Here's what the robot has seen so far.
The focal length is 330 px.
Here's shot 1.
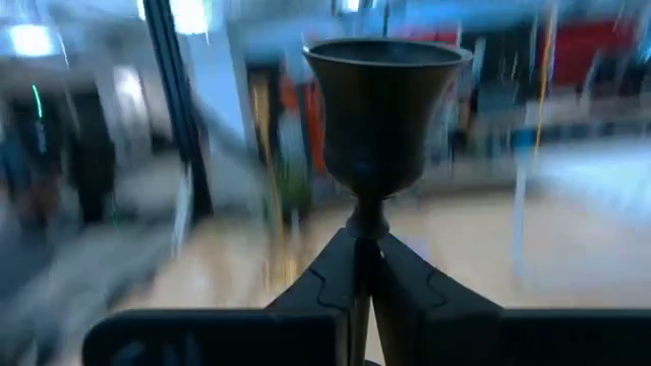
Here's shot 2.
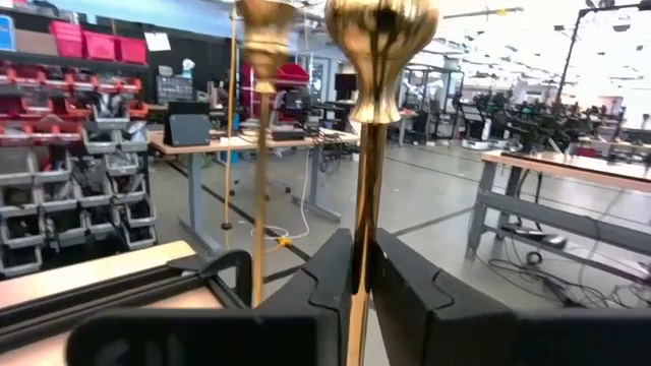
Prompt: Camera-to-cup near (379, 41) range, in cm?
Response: 7.7

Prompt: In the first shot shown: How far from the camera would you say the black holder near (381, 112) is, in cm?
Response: 7.5

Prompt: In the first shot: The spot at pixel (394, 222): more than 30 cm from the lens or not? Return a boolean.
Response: True

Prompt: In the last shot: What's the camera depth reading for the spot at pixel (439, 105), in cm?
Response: 528.7

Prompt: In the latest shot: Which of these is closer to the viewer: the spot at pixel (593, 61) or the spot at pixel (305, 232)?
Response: spot at pixel (305, 232)

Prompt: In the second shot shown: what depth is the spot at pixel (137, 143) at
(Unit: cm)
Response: 175.7

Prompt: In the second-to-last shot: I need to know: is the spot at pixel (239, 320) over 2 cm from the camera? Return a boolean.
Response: True

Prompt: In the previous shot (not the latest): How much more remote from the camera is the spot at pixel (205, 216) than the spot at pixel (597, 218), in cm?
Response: 16.2

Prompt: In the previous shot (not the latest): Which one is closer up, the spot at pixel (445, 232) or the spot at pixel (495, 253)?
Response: spot at pixel (495, 253)

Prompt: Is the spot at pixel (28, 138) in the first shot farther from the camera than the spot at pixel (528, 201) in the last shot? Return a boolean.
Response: False

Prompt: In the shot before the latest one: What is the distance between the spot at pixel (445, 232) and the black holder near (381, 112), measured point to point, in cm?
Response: 49.0

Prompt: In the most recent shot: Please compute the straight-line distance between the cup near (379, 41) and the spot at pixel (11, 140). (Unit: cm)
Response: 198.8

